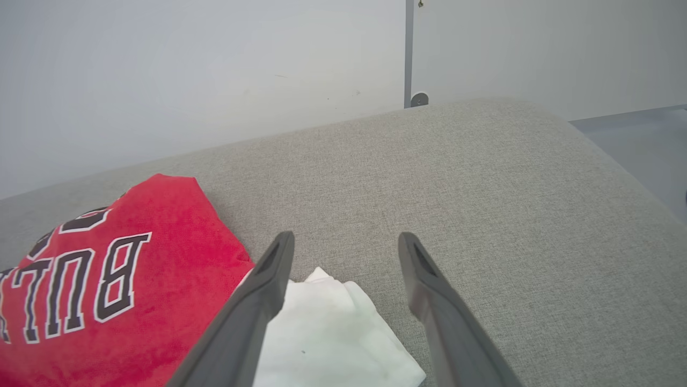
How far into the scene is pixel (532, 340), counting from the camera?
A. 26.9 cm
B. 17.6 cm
B.
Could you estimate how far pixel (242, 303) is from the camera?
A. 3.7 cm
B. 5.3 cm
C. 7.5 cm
C.
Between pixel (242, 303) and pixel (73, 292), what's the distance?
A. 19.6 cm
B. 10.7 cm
A.
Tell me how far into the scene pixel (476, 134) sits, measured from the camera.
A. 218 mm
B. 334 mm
B.
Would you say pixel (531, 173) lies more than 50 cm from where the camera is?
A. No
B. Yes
A.
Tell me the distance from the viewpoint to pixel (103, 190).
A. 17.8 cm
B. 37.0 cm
B.
